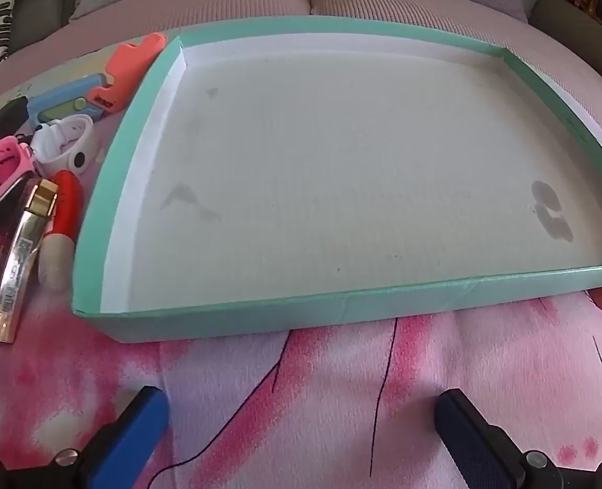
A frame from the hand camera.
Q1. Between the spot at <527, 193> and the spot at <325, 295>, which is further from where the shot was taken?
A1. spot at <527, 193>

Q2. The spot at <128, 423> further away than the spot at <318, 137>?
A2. no

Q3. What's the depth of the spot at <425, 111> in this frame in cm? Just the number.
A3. 18.1

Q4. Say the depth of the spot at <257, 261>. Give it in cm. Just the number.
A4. 12.2

